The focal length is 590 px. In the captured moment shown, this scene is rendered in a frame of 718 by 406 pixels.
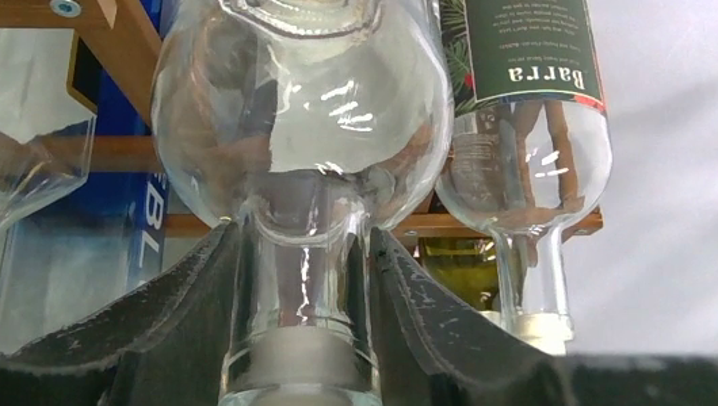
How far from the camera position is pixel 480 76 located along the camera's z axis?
0.285 metres

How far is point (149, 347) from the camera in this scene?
0.241ft

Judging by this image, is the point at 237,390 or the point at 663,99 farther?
the point at 663,99

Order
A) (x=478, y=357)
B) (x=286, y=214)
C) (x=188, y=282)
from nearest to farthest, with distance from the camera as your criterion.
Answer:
(x=478, y=357), (x=188, y=282), (x=286, y=214)

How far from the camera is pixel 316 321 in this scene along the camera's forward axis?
0.404 ft

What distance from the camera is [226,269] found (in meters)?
0.116

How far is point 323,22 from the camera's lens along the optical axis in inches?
5.77

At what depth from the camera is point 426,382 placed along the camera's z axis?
6.5cm

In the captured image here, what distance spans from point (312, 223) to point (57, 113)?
116mm

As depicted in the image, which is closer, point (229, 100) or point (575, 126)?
point (229, 100)

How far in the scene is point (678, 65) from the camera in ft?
1.517

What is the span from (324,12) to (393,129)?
1.38 inches

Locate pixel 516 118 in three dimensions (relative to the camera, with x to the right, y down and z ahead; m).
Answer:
(0.074, -0.040, 0.276)

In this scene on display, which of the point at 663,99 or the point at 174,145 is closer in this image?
the point at 174,145

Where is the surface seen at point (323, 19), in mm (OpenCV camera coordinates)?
(-9, -47, 147)

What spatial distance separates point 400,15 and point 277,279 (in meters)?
0.078

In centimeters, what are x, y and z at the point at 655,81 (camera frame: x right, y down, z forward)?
(23.9, -9.8, 47.6)

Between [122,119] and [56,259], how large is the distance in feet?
0.486

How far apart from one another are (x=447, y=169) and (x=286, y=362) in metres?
0.193

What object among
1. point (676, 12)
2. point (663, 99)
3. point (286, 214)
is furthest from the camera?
point (663, 99)

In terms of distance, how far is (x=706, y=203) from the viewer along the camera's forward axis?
0.502m

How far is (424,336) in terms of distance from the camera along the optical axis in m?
0.082

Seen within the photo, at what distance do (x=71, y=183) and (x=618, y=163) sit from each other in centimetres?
45.6
